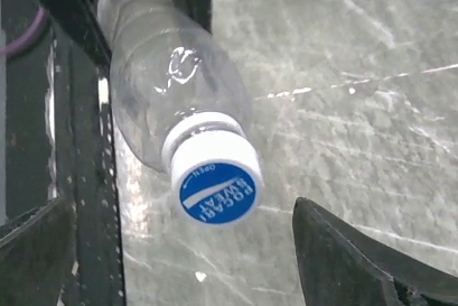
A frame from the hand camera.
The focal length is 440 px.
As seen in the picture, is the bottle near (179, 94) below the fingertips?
Nope.

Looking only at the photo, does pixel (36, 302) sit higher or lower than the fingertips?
Lower.

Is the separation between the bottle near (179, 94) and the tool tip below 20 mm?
Nope.

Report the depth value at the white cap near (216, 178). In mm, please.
137 mm.

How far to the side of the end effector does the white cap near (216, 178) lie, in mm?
Right: 12 mm.

